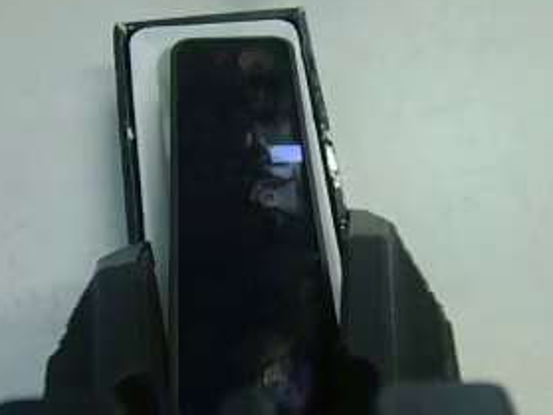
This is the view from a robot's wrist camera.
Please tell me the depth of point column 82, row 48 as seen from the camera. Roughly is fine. I'd say 18 centimeters.
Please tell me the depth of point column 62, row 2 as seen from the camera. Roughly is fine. I'd say 18 centimeters.
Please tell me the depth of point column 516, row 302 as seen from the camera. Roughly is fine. I'd say 15 centimeters.
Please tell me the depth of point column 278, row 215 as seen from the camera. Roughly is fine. I'd say 12 centimeters.
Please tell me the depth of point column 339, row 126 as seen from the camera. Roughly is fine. I'd say 17 centimeters.
